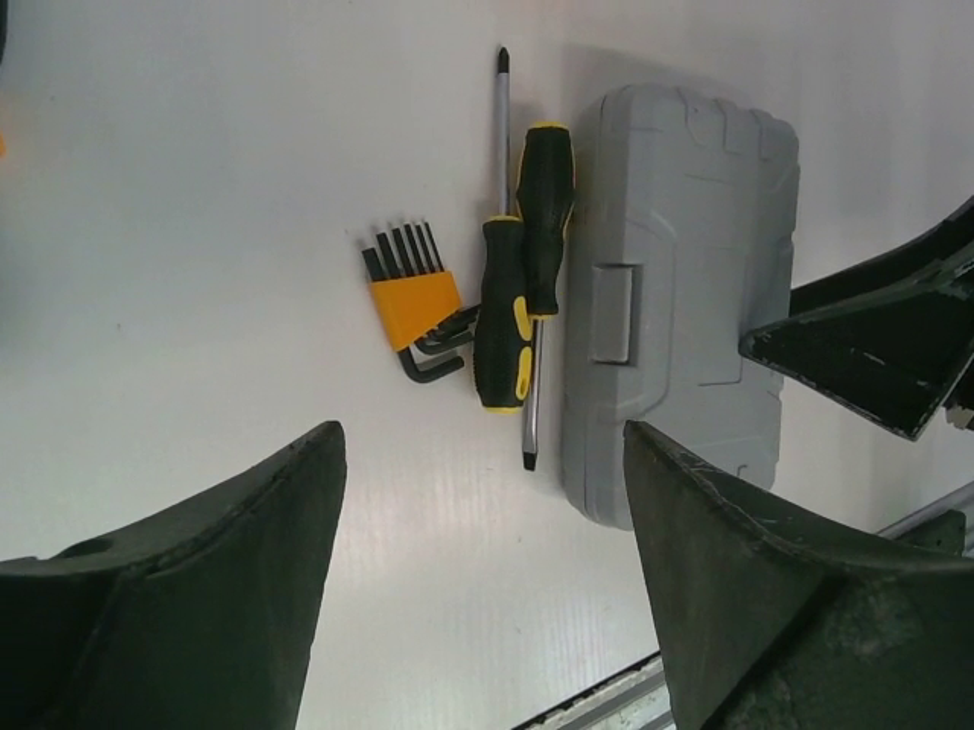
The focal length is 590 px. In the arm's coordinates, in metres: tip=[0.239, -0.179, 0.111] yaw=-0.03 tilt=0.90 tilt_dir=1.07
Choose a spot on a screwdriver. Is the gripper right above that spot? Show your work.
Screwdriver: pixel (502, 338)
Where the gripper would land: (355, 389)
Error right in the picture ~ 0.056 m
Error up in the picture ~ 0.020 m
Picture right, in the arm's axes = (cos(yaw), sin(yaw)) = (cos(-0.03), sin(-0.03)) = (1.000, -0.030)
Picture up, in the arm's axes = (-sin(yaw), cos(yaw)) = (0.030, 1.000)
Move = error right * picture right + error up * picture up = 0.056 * (1.000, -0.030) + 0.020 * (0.030, 1.000) = (0.057, 0.018) m
Target = tip + move = (0.239, -0.179) + (0.057, 0.018) = (0.296, -0.161) m
Distance to move = sqrt(0.057**2 + 0.018**2) = 0.060 m
Lined up (within 0.02 m)? 0.060 >= 0.02, so no
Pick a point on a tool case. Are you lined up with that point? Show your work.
Tool case: pixel (688, 175)
Where the gripper would land: (355, 389)
Error right in the picture ~ 0.139 m
Error up in the picture ~ 0.090 m
Picture right, in the arm's axes = (cos(yaw), sin(yaw)) = (cos(-0.03), sin(-0.03)) = (1.000, -0.030)
Picture up, in the arm's axes = (-sin(yaw), cos(yaw)) = (0.030, 1.000)
Move = error right * picture right + error up * picture up = 0.139 * (1.000, -0.030) + 0.090 * (0.030, 1.000) = (0.142, 0.086) m
Target = tip + move = (0.239, -0.179) + (0.142, 0.086) = (0.381, -0.093) m
Distance to move = sqrt(0.142**2 + 0.086**2) = 0.166 m
Lined up (within 0.02 m)? 0.166 >= 0.02, so no
